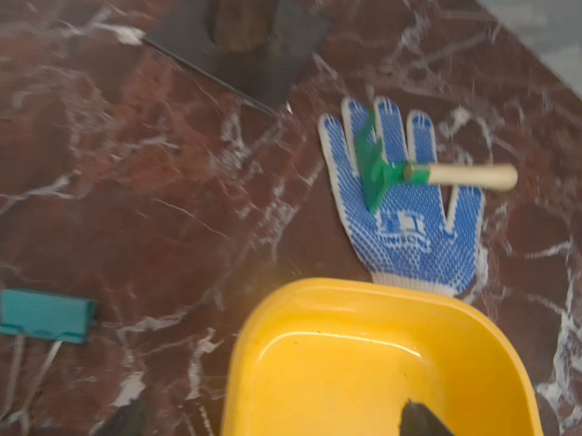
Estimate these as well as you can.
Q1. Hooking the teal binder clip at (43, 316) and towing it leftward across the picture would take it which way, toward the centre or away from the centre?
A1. Away from the centre.

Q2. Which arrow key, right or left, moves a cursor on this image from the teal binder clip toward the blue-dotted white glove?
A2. Right.

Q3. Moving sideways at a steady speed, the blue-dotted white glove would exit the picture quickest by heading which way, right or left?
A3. Right.

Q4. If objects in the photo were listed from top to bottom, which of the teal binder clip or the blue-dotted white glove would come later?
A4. The teal binder clip.

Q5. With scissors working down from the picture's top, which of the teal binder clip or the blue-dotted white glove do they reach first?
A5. The blue-dotted white glove.

